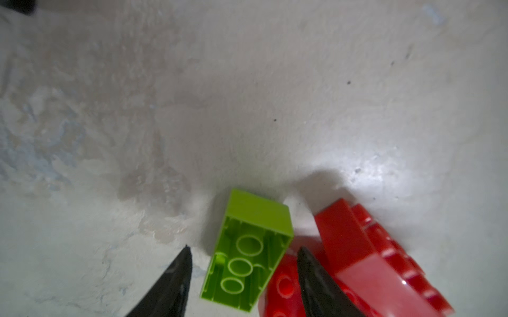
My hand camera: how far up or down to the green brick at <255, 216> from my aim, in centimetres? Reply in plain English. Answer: Around 2.7 cm up, I think.
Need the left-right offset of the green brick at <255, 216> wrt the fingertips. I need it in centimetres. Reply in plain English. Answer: Around 0.6 cm to the right.
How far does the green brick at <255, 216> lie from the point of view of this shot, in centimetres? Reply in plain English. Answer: Roughly 8.1 cm.
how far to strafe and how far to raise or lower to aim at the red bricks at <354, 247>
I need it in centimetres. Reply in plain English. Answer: It needs 4.6 cm to the right and 2.2 cm up.
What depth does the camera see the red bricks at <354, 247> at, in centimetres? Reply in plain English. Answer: Close to 7.3 cm.
